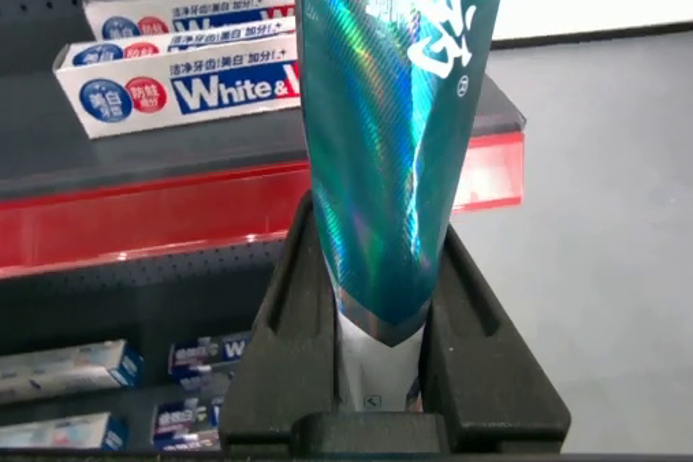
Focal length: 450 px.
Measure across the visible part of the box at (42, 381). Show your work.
Real span ≈ 6.3 cm
Edge pixels: (39, 352), (45, 397)
Apparent span = √((45 − 39)² + (397 − 352)²) = 45 px
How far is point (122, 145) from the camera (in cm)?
25.1
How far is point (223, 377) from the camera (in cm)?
56.0
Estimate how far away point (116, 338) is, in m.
0.65
